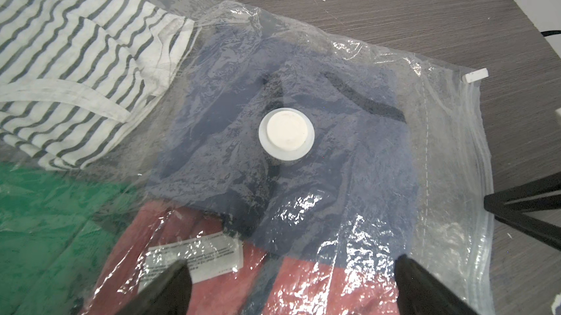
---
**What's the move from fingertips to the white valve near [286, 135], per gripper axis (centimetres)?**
left 0.2 cm; up 0.5 cm; forward 12.9 cm

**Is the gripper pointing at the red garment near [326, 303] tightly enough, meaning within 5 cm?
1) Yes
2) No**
2

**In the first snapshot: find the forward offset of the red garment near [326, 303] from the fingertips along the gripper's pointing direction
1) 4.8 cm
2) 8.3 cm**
1

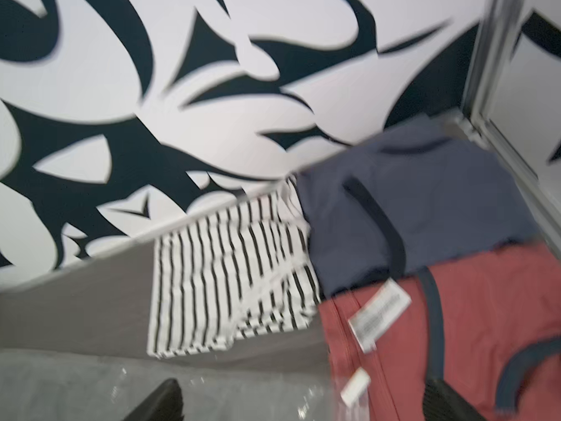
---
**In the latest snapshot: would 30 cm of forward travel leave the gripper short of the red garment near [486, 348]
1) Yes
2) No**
2

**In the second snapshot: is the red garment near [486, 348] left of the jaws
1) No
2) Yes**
1

